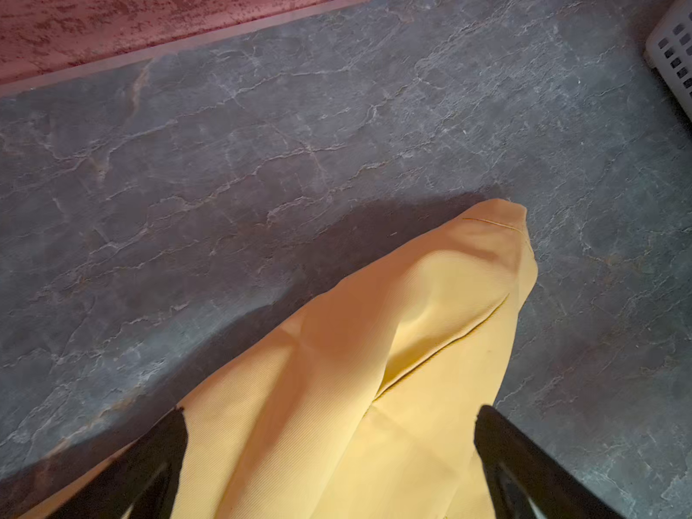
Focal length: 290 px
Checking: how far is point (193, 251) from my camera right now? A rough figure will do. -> Approximately 0.22 m.
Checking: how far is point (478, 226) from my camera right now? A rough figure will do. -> Approximately 0.21 m.
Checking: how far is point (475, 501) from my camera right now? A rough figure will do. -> Approximately 0.19 m.
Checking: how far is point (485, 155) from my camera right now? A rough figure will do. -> Approximately 0.26 m.
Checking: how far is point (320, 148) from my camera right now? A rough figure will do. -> Approximately 0.25 m.
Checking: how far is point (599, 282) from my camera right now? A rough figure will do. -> Approximately 0.25 m.
